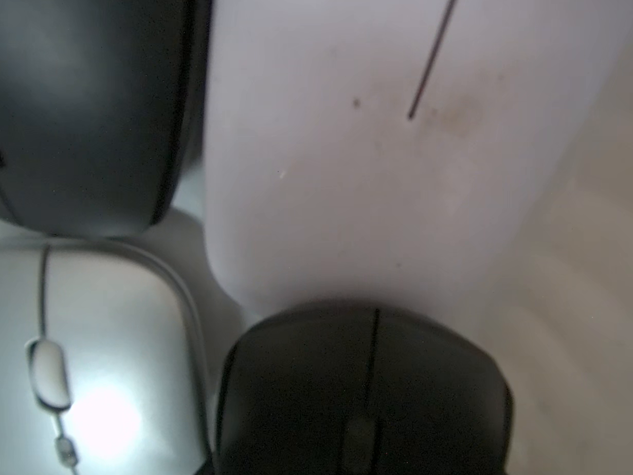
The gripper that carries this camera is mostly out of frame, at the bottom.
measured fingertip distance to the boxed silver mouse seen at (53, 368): 7.2 cm
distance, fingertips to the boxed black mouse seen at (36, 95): 9.8 cm
